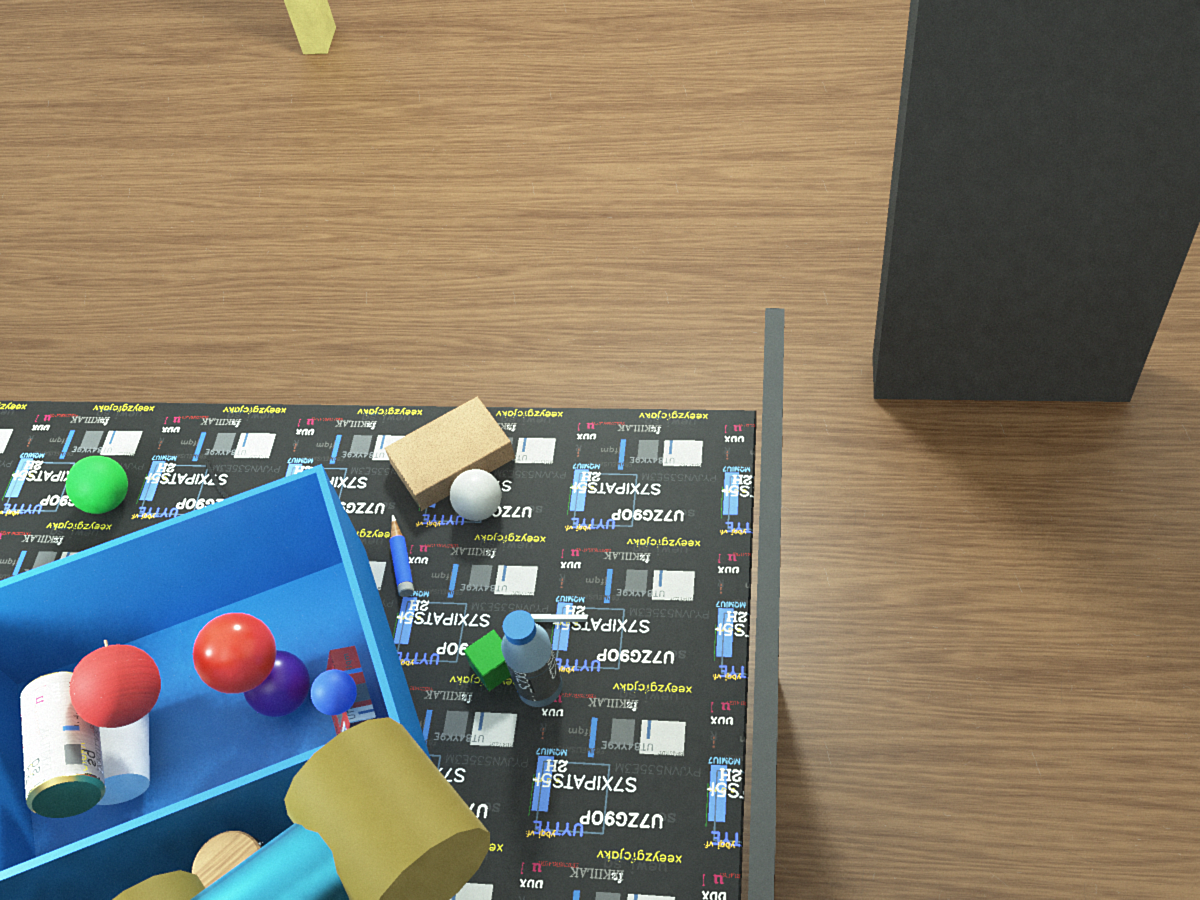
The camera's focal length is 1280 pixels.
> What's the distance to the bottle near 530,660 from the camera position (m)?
Approx. 1.21 metres
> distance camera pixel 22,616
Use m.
Approx. 1.28 metres
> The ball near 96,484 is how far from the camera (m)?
Approx. 1.44 metres
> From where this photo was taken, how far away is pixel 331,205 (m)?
Approx. 2.83 metres
